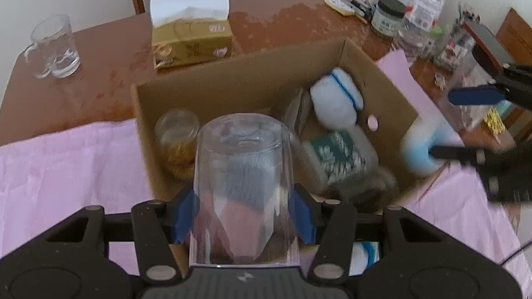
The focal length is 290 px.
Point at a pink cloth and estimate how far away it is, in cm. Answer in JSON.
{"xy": [41, 179], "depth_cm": 31.0}
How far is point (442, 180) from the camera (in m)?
0.345
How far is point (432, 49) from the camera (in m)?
0.510
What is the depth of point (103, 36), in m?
0.518
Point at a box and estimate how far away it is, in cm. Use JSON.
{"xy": [181, 41], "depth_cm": 42.4}
